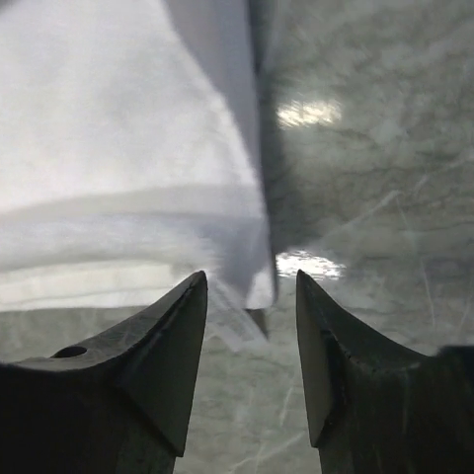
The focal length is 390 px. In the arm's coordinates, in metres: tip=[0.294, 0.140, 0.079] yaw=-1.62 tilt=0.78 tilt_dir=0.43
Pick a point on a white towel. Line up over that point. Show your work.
White towel: at (101, 163)
Going straight down, the gripper lands at: (306, 246)
Error right in the image ≈ -0.113 m
Error up in the image ≈ 0.044 m
Image right, in the arm's axes = (cos(yaw), sin(yaw)) = (cos(-1.62), sin(-1.62)) = (-0.049, -0.999)
Image up, in the arm's axes = (-sin(yaw), cos(yaw)) = (0.999, -0.049)
Move = error right × image right + error up × image up = -0.113 × (-0.049, -0.999) + 0.044 × (0.999, -0.049) = (0.049, 0.111) m
Target = tip + move = (0.294, 0.140) + (0.049, 0.111) = (0.343, 0.251) m
Distance to move = √(0.049² + 0.111²) = 0.121 m
Lined up to begin with (within 0.02 m)? 0.121 ≥ 0.02, so no
